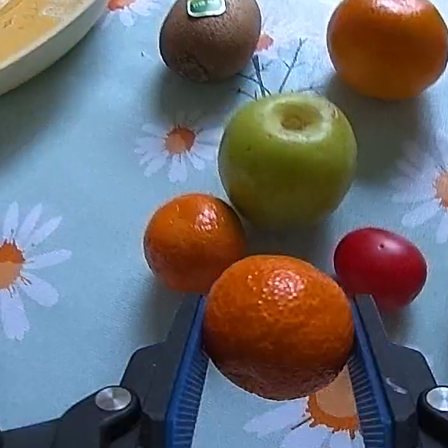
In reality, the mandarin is 3.4 centimeters wide.
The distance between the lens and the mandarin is 9.6 centimeters.
